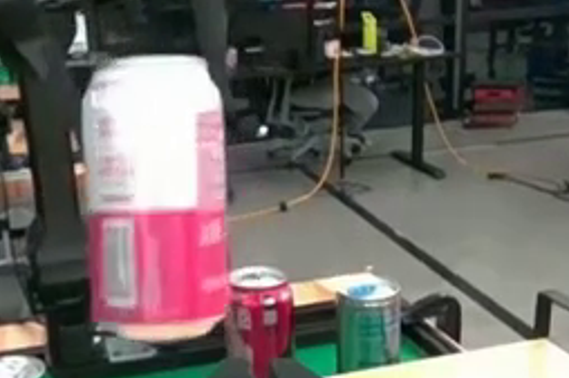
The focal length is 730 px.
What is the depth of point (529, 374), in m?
0.357
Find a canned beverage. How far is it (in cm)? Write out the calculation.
Location: (155, 200)
Endpoints: (89, 202), (228, 195)
Apparent span = √((228 - 89)² + (202 - 195)²) = 139 px
Real span ≈ 5.8 cm
Depth = focal length × real span / apparent span = 730 × 5.8 / 139 = 30.5 cm
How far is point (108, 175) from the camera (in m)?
0.296
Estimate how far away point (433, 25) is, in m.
2.333
